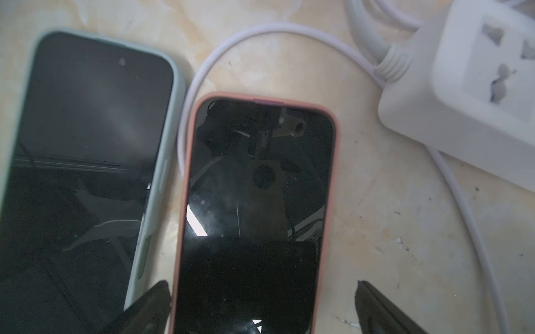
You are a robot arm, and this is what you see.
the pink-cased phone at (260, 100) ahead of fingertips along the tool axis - 47 mm.
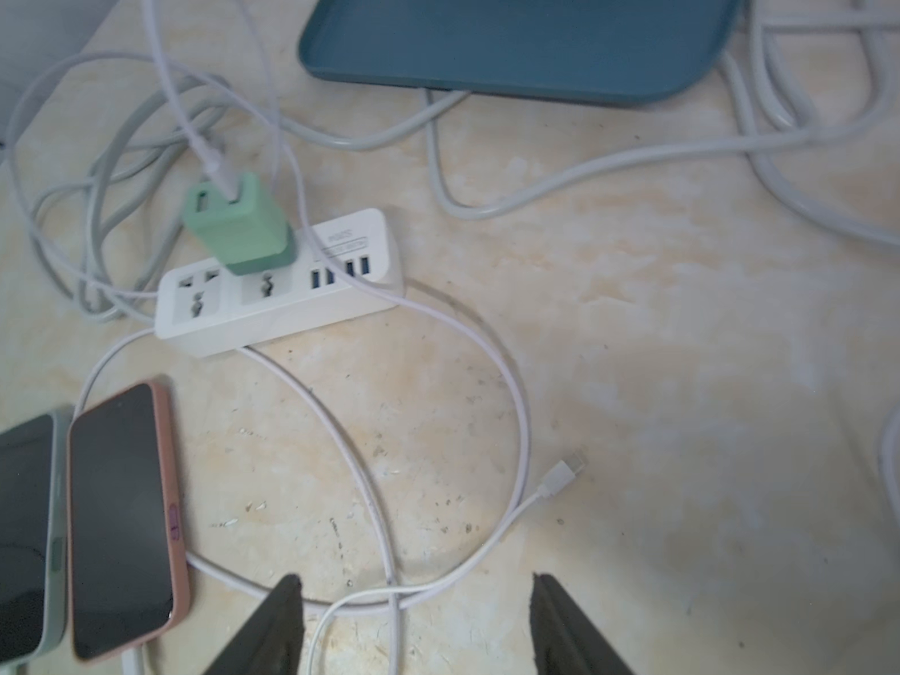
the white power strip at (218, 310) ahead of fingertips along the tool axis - 159 mm.
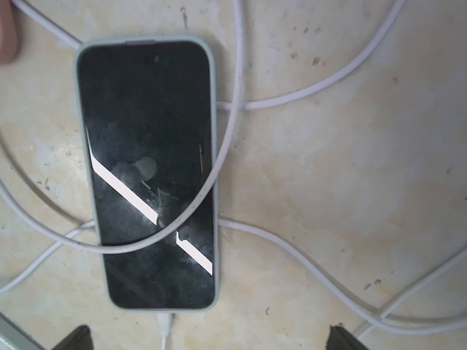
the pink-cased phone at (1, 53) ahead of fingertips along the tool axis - 85 mm.
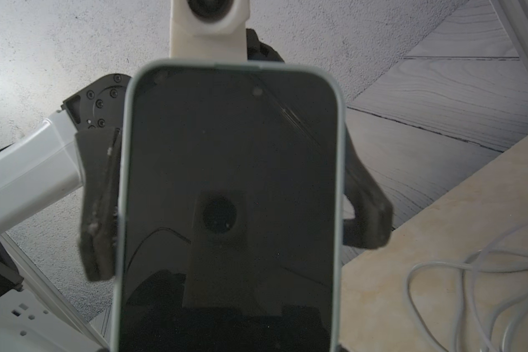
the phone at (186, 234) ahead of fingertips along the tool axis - 11 mm.
